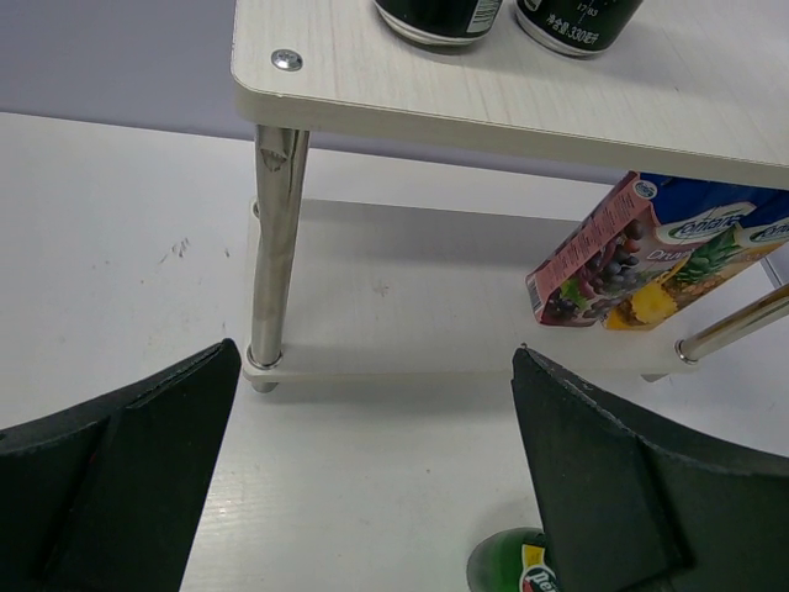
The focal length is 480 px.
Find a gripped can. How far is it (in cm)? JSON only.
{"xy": [573, 27], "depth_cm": 22.2}
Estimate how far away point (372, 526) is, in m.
0.433
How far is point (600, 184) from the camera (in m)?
0.752
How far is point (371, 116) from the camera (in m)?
0.186
